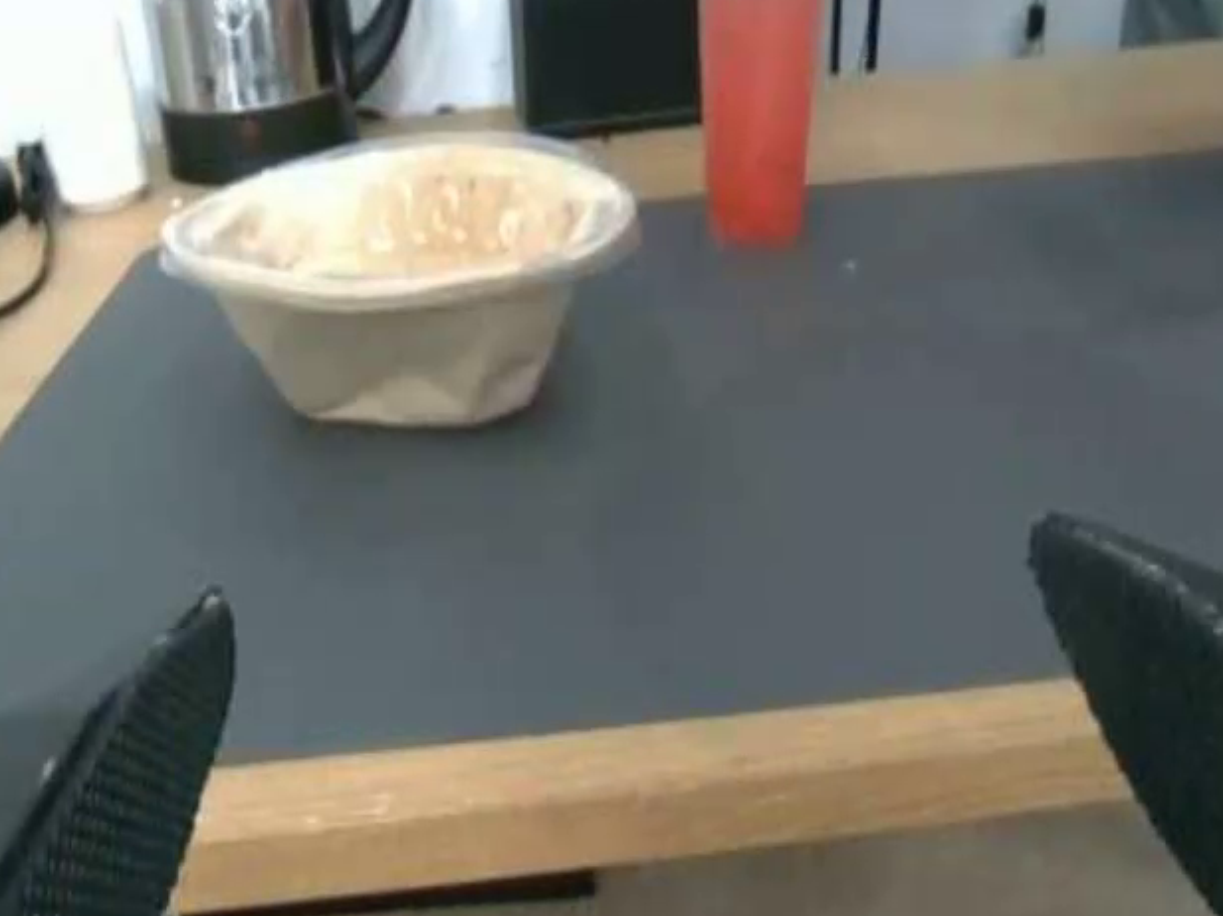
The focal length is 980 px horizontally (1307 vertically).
The physical width of the beige bowl comes out to 6 inches.
